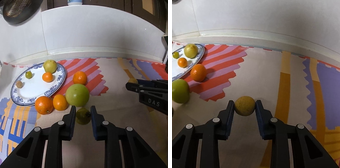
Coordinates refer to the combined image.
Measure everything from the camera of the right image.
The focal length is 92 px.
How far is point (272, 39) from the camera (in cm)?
22.8
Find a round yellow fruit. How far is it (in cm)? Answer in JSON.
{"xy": [244, 105], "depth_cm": 10.4}
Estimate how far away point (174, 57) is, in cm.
27.3
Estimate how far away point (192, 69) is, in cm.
17.8
